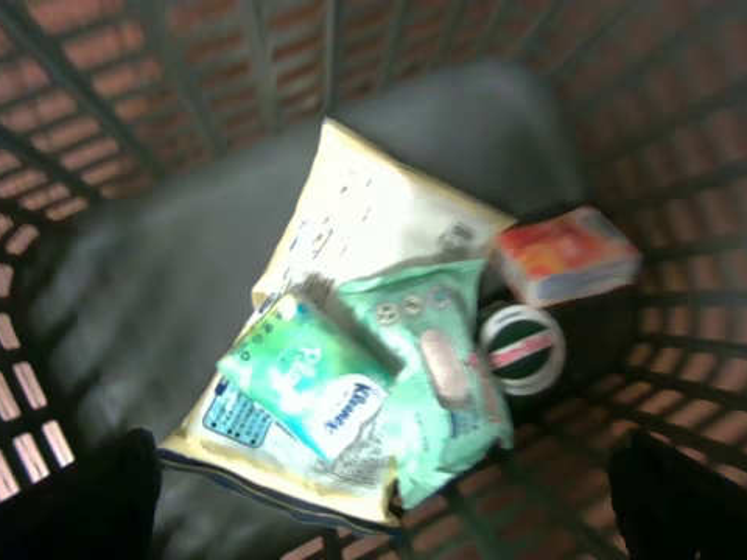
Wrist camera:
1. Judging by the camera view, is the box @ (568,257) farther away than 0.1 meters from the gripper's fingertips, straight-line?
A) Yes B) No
A
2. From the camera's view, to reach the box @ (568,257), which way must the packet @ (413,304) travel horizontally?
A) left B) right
B
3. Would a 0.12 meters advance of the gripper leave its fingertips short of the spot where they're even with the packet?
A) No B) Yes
B
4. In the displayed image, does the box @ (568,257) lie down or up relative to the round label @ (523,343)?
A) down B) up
B
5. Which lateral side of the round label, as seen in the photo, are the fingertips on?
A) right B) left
B
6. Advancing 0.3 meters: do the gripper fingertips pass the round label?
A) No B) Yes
B
